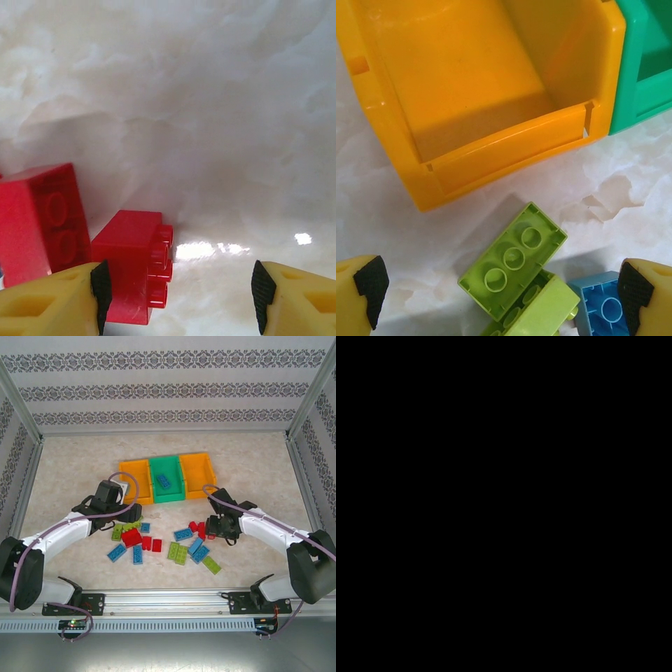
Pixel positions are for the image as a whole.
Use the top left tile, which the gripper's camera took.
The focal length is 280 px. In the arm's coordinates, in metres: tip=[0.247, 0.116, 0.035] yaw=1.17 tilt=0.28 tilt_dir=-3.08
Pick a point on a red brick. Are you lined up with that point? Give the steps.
Red brick: pixel (129, 273)
Going straight down, the gripper lands at: (188, 237)
Error right in the image ~ -0.017 m
Error up in the image ~ -0.001 m
Image right, in the arm's axes = (cos(yaw), sin(yaw)) = (cos(1.17), sin(1.17)) = (0.390, 0.921)
Image up, in the arm's axes = (-sin(yaw), cos(yaw)) = (-0.921, 0.390)
Move = error right * image right + error up * image up = -0.017 * (0.390, 0.921) + (-0.001) * (-0.921, 0.390) = (-0.006, -0.016) m
New position = tip + move = (0.247, 0.116) + (-0.006, -0.016) = (0.241, 0.100) m
Distance to move = sqrt((-0.006)**2 + (-0.016)**2) = 0.017 m
Lined up (within 0.02 m)? 0.017 < 0.02, so yes
